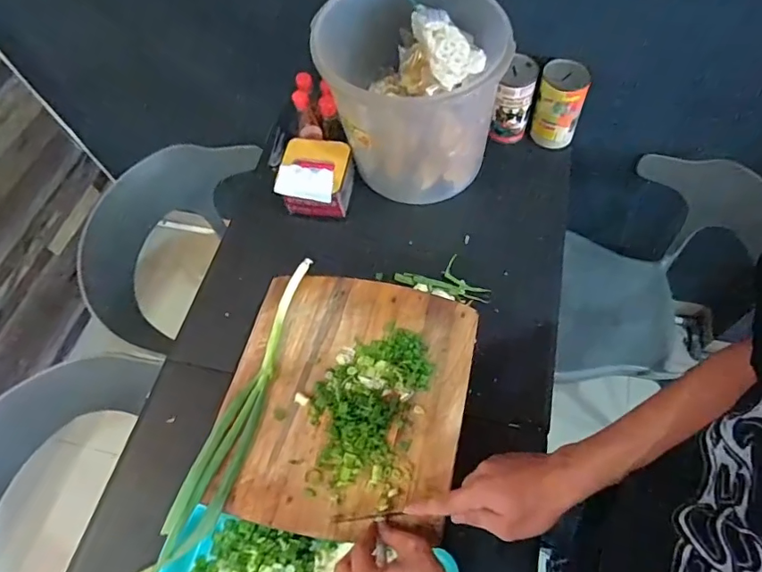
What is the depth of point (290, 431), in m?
0.583
